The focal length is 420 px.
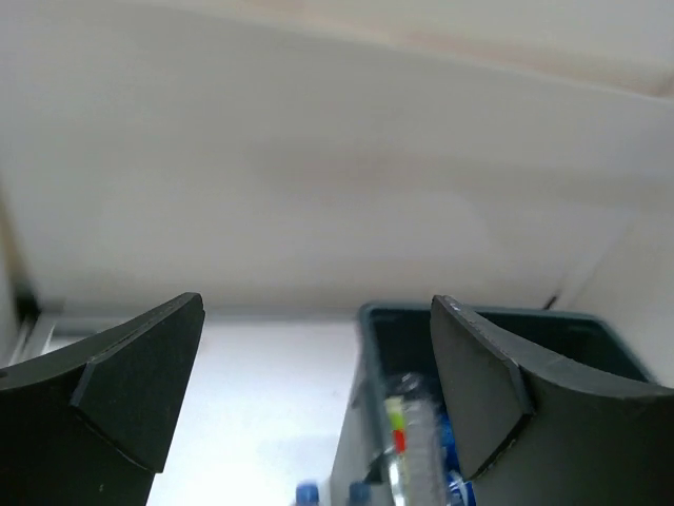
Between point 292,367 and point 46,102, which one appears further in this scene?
point 292,367

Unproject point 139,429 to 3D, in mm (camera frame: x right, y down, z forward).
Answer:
(-47, 43, 102)

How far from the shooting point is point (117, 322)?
0.784m

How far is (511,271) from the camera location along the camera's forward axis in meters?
0.944

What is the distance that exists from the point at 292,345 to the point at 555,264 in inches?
24.88

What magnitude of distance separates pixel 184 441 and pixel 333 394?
259mm

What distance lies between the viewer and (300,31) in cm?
54.9

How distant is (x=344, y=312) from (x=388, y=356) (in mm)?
417

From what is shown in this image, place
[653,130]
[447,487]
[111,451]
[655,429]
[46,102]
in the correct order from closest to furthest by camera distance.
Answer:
[655,429] → [111,451] → [447,487] → [46,102] → [653,130]

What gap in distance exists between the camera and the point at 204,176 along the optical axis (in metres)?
0.672

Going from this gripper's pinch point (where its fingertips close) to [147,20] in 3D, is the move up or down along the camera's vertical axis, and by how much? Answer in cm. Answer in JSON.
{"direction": "up", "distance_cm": 31.4}

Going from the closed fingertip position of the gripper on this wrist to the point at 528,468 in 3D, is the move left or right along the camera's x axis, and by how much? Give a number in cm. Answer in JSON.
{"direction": "right", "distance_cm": 4.3}

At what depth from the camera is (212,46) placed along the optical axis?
54.7 cm

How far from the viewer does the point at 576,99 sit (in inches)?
26.88

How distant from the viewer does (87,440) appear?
8.1cm

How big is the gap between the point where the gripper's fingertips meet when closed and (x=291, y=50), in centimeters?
51.5

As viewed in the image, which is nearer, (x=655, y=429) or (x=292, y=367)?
(x=655, y=429)

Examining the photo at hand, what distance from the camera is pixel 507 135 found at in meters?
0.708

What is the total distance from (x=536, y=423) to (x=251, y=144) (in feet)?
2.068

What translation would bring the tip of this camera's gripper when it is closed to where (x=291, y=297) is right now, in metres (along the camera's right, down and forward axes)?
(-0.075, 0.070, 0.734)

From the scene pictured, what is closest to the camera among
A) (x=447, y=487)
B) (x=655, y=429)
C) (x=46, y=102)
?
(x=655, y=429)

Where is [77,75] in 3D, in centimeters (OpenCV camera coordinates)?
(-33.6, -24.2, 54.6)

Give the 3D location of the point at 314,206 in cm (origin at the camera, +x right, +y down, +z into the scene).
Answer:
(-2.6, -9.1, 74.3)

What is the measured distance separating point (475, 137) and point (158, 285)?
2.115ft

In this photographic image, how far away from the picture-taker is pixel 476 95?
651 millimetres

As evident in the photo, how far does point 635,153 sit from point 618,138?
2.45 inches
